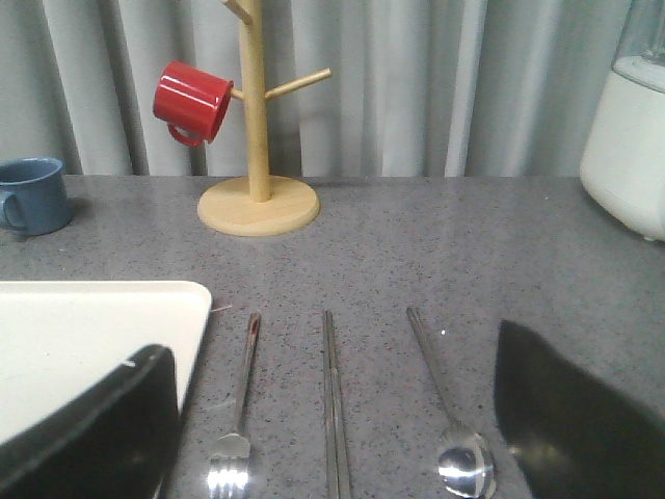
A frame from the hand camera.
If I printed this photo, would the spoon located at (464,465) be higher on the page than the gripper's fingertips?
no
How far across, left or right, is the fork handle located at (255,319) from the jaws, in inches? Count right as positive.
-2.8
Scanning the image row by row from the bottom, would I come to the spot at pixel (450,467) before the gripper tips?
yes
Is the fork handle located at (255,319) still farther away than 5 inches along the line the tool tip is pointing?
yes
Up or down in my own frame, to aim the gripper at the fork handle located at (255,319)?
down
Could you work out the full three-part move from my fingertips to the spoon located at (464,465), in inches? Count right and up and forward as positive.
[+3.3, -7.2, +6.4]
